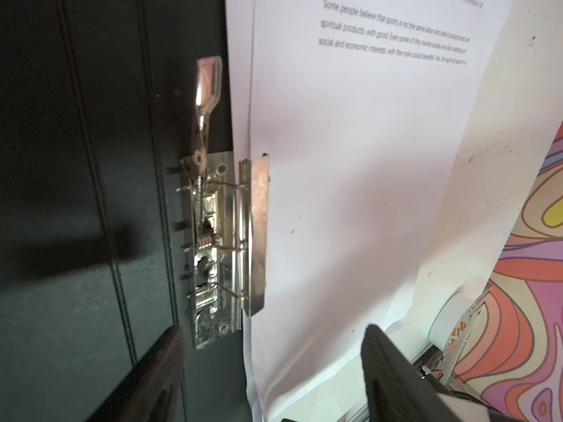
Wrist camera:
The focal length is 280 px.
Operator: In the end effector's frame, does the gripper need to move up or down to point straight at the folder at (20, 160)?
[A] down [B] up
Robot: B
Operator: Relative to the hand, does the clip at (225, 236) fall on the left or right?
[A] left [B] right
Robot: A
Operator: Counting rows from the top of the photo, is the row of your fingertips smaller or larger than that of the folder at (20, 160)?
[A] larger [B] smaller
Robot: A
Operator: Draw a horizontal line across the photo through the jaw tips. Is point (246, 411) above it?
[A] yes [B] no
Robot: B
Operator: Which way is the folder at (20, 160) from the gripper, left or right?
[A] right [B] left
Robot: B
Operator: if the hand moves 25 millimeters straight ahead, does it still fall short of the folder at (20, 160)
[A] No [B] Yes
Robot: A
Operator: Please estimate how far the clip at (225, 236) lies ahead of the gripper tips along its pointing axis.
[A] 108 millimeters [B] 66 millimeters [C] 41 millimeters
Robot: C
